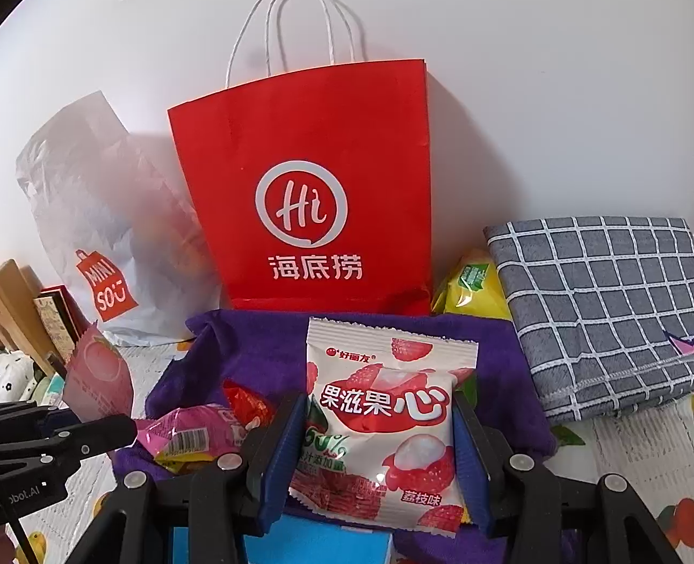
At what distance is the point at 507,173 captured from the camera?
0.339 metres

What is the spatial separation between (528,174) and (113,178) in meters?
0.461

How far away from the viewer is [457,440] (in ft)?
0.308

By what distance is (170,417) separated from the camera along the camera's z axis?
221 mm

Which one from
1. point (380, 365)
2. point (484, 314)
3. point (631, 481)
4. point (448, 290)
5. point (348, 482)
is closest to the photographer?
point (348, 482)

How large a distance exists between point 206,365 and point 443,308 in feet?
0.868

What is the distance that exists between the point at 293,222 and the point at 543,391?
10.53 inches

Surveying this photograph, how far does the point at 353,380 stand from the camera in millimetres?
115

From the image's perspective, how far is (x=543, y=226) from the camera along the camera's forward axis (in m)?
0.331

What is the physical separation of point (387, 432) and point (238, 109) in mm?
263

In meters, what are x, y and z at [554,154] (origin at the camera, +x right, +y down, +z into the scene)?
(0.237, -0.157, 0.312)

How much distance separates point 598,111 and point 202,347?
1.744ft

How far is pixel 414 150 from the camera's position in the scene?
0.802 ft

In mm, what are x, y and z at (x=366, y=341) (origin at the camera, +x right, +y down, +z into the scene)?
(7, 23, 129)

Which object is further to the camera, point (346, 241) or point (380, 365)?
point (346, 241)

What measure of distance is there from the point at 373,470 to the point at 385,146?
228 mm

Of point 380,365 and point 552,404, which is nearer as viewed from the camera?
point 380,365

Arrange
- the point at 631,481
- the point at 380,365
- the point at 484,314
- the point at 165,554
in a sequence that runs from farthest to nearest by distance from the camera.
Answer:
the point at 484,314 → the point at 631,481 → the point at 380,365 → the point at 165,554

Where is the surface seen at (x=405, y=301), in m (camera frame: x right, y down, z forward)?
(0.058, 0.019, 0.328)

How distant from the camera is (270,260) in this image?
0.329 meters

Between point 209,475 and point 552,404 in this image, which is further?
point 552,404

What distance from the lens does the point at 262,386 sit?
1.034 feet

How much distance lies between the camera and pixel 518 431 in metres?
0.206
